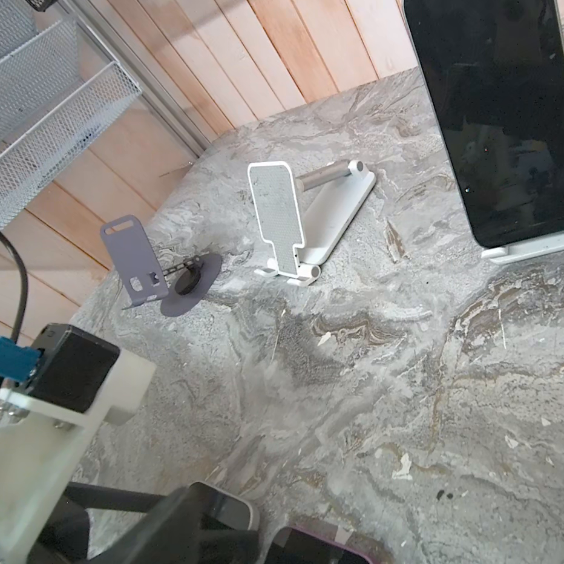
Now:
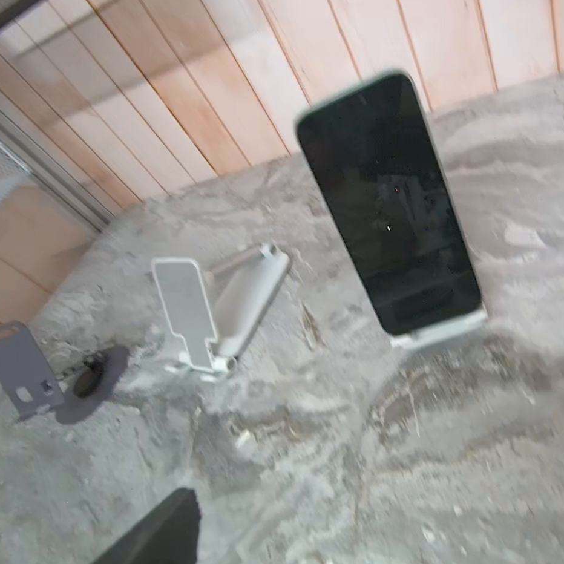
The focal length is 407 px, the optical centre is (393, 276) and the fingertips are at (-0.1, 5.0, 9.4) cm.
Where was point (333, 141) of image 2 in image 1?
[441, 16]
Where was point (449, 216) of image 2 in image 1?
out of view
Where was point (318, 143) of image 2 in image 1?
[424, 19]
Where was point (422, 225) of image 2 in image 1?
[531, 126]
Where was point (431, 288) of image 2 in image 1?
[535, 198]
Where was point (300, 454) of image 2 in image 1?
[380, 356]
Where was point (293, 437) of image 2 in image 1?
[373, 340]
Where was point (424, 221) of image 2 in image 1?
[533, 122]
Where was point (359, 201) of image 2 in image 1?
[461, 98]
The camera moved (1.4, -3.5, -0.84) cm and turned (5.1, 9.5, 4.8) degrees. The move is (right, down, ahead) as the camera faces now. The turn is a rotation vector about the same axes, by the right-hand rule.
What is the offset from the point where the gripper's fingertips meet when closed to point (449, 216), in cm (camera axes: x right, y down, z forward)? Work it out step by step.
Match in image 1: out of view, so can't triangulate
Estimated depth ~ 23.9 cm
Right of the camera ~ 3.3 cm
Down from the camera ~ -3.3 cm
Offset = (right, down, depth) - fingertips = (3.3, -3.3, 23.9) - (-0.1, 5.0, 9.4) = (3.4, -8.3, 14.5) cm
Between the fingers? no
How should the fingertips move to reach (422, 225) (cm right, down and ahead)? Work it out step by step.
Match in image 1: (531, 126)
Lens distortion: small
Corrected for the turn = (531, 126) rotated by (-5.1, -9.5, -4.8) degrees = (446, 163)
Disparity in y = 163 - 225 = -62 px
Pixels from centre = 163 - 276 = -113 px
Depth = (focal length * move down - pixels from centre * move ahead) / disparity = (407 * (-3.5) - (-113) * (-0.84)) / (-62) = (-1424.5 - 94.92) / (-62) = -1519.42 / (-62) = 24.5 cm
Right of the camera ~ 1.8 cm
Down from the camera ~ -2.9 cm
Offset = (right, down, depth) - fingertips = (1.8, -2.9, 24.5) - (-0.1, 5.0, 9.4) = (1.9, -7.9, 15.1) cm
Between the fingers? no
